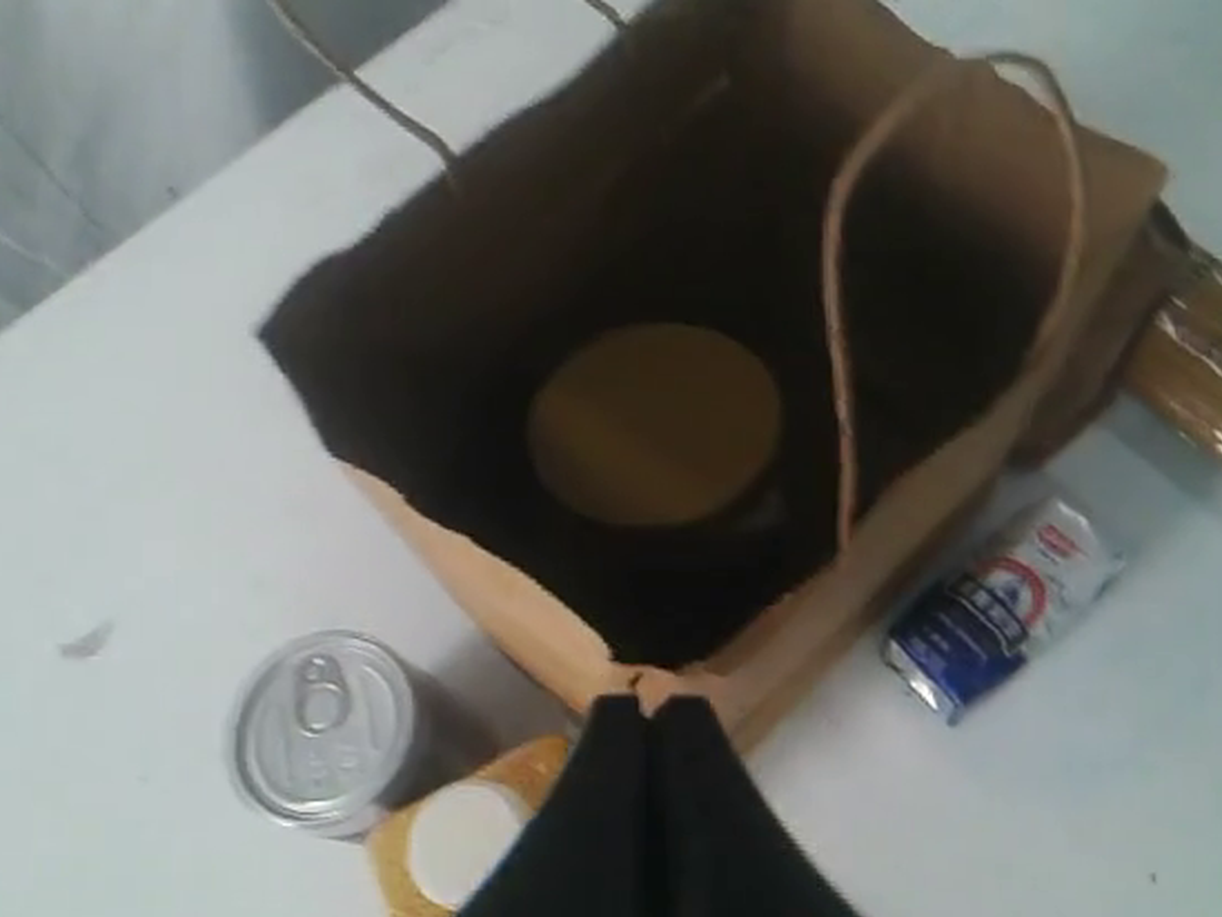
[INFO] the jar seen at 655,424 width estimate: 9.3cm
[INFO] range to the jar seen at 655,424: 39.4cm
